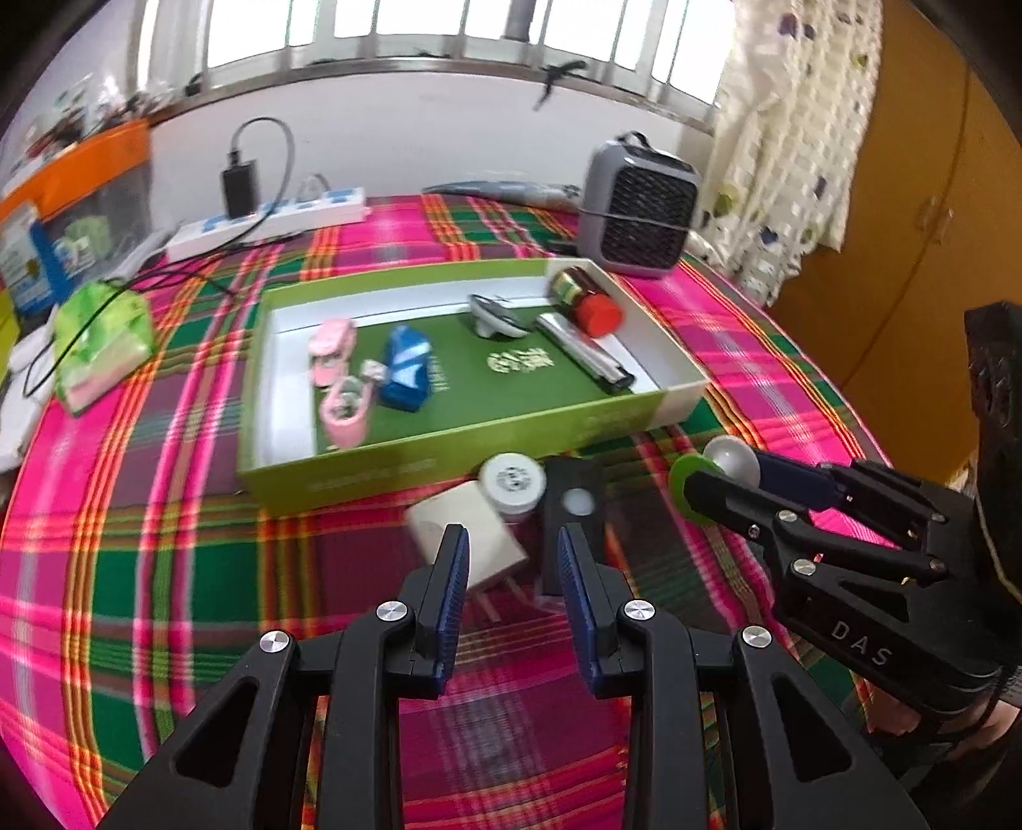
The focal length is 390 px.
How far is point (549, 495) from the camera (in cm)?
15.7
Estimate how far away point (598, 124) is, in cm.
54.4
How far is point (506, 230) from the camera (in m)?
0.397
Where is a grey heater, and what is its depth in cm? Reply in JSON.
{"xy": [640, 194], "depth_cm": 28.9}
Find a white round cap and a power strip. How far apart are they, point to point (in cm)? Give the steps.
White round cap: at (512, 479), depth ~ 16.3 cm
Power strip: at (338, 205), depth ~ 35.2 cm
Difference in the image plane ~ 33.1 cm
Depth difference = 35.2 - 16.3 = 18.9 cm
Straight-line distance = sqrt(difference in the image plane**2 + depth difference**2) = sqrt(33.1**2 + 18.9**2) = 38.1 cm
